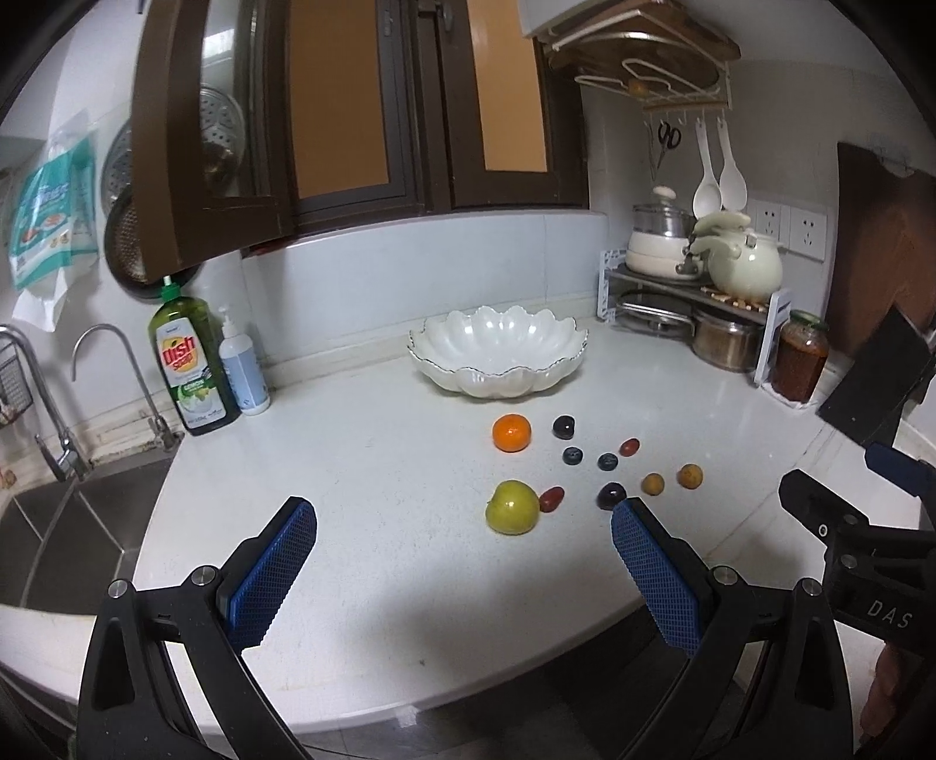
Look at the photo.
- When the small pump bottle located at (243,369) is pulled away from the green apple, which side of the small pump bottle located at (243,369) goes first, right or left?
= left
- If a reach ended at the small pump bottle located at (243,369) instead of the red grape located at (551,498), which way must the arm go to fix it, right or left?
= right
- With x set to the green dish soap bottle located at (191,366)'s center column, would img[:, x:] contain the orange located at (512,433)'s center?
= yes
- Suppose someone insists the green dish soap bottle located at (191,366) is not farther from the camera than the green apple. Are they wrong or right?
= wrong
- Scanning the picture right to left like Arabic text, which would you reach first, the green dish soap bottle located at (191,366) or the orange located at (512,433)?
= the orange
